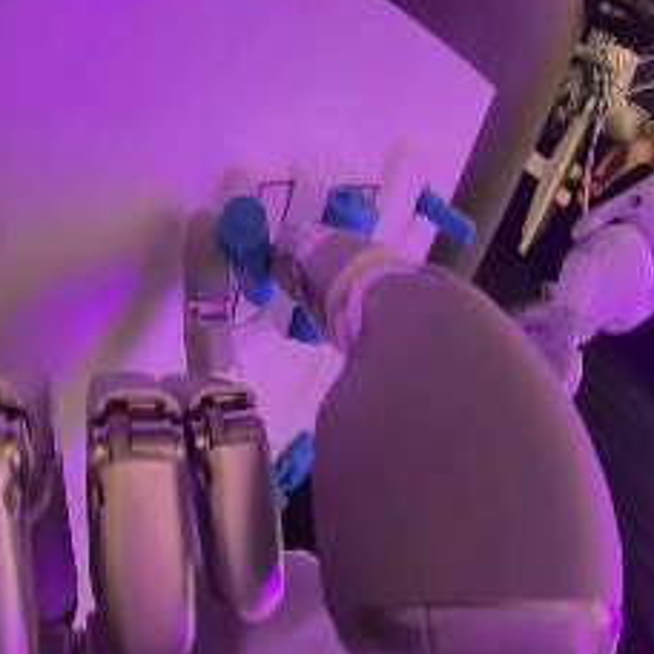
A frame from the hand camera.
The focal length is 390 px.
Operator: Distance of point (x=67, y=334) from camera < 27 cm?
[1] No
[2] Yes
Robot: [2] Yes
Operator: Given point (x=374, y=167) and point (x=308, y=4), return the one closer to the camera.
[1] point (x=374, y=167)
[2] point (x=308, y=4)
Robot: [2] point (x=308, y=4)
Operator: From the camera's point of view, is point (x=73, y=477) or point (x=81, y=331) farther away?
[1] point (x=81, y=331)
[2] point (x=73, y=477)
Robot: [2] point (x=73, y=477)
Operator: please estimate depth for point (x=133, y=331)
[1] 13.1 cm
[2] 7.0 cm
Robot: [1] 13.1 cm
